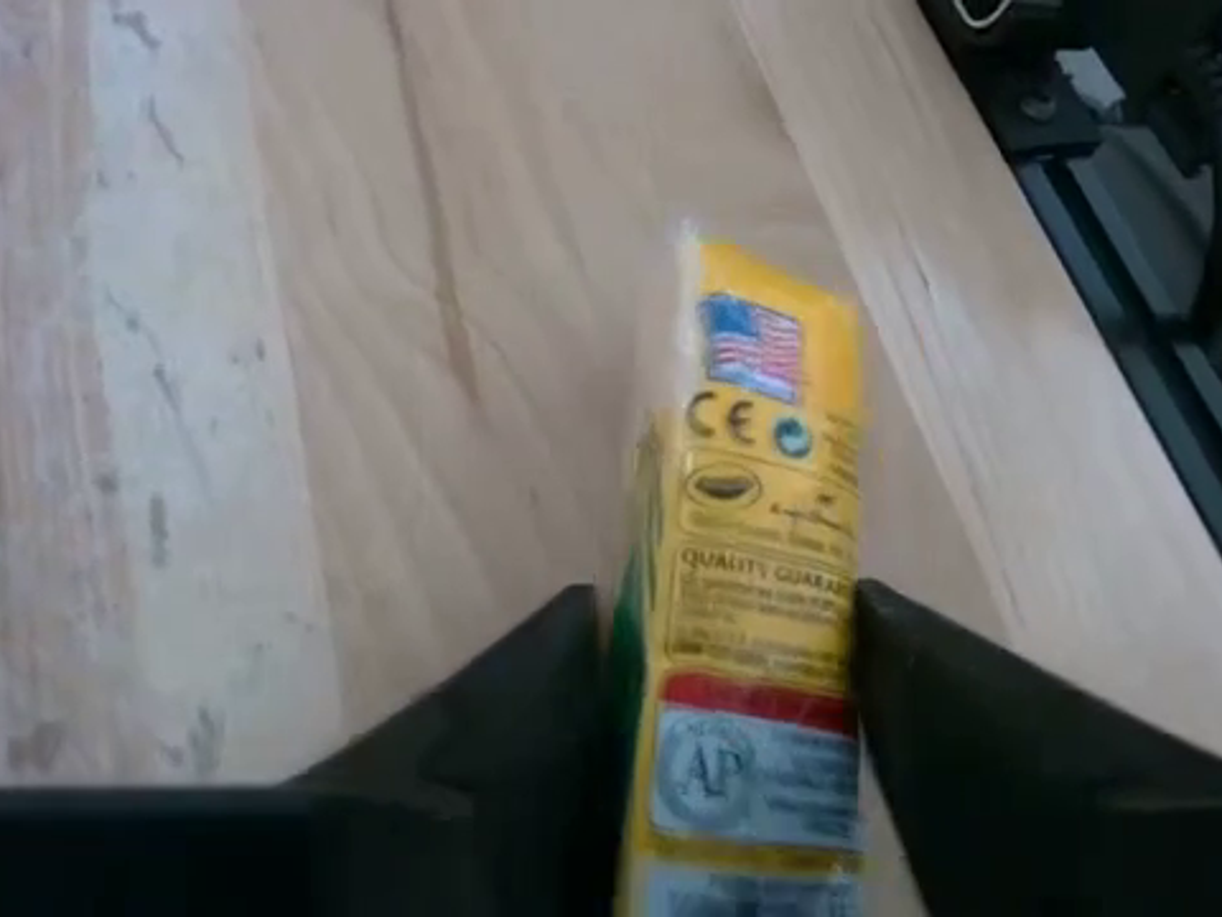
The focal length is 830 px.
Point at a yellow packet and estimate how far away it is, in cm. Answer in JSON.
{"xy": [749, 551], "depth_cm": 9.4}
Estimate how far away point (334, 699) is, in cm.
11.0
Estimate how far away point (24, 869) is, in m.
0.036
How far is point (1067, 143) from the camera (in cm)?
17.7
